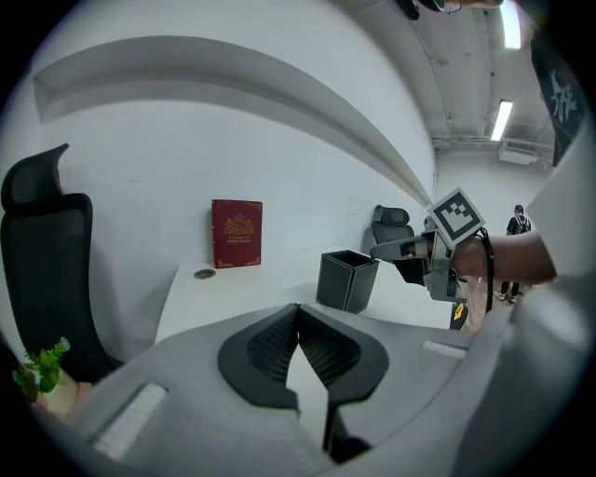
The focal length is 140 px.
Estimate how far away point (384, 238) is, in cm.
94.7
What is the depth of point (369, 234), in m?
1.08
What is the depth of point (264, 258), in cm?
54.6
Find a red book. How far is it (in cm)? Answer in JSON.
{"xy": [237, 221], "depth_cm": 42.5}
